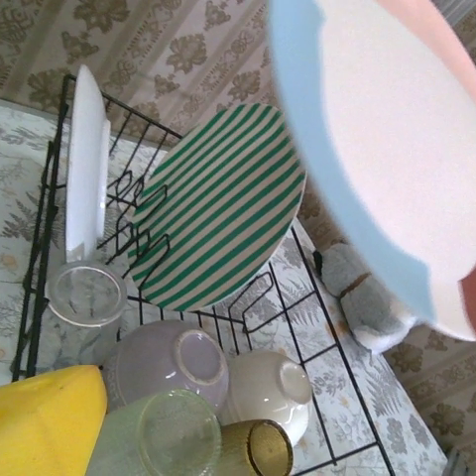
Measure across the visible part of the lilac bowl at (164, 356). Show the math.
True size ≈ 10.3 cm
Edges: (103, 365), (226, 365)
Size in pixels = 226 - 103 = 123 px
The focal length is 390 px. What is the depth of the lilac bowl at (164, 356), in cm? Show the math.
Distance = focal length * true size / size in pixels = 390 * 10.3 / 123 = 32.7 cm
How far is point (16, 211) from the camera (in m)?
0.397
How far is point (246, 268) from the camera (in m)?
0.355
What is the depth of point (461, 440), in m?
0.771
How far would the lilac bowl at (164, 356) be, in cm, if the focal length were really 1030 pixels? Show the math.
Distance = focal length * true size / size in pixels = 1030 * 10.3 / 123 = 86.3 cm
